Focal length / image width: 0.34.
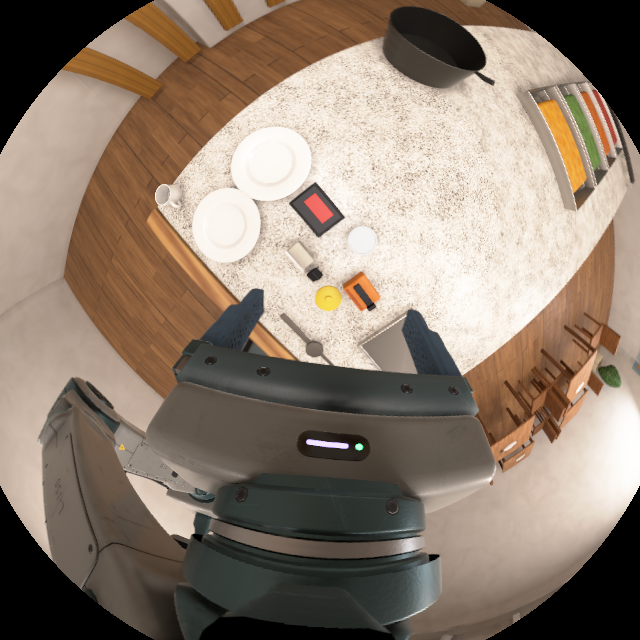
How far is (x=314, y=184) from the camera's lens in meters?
0.578

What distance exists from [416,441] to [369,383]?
26 millimetres

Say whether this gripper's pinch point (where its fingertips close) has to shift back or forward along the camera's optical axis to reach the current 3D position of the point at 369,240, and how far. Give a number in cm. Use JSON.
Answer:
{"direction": "forward", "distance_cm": 45.6}

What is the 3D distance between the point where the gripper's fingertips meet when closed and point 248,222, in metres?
0.607

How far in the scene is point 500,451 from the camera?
178.4 centimetres

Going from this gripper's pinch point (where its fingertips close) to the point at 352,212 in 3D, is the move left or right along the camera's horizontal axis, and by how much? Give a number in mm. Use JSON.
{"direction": "right", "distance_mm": 91}

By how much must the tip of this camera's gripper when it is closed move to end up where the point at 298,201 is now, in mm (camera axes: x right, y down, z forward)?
(-77, -353, 429)

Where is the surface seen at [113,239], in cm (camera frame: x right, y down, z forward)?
(-213.6, -83.3, 140.7)

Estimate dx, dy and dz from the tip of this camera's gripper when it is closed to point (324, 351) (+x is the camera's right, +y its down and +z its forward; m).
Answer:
(0.006, 0.134, 0.704)

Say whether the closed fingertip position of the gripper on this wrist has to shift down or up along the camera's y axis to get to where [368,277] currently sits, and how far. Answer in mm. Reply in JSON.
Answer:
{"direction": "up", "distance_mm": 138}

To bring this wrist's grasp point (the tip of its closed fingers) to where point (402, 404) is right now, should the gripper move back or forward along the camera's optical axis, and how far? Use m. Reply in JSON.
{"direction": "back", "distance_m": 0.099}

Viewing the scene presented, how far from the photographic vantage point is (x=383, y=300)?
0.761 m

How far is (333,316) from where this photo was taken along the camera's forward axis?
2.606 ft

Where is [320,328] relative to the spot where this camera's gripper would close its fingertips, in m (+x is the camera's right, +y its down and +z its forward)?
(-0.010, 0.040, 0.655)

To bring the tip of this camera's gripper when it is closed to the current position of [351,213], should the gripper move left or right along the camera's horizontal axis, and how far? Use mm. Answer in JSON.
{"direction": "right", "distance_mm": 88}

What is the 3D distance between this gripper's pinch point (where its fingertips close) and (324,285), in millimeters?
588

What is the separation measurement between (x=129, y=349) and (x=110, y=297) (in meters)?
0.732

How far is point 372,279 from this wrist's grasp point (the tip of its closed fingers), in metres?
0.602

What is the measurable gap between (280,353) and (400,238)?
62.7cm

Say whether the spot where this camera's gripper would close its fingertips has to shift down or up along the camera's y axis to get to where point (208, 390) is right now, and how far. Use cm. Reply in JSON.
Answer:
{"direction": "down", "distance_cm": 3.0}
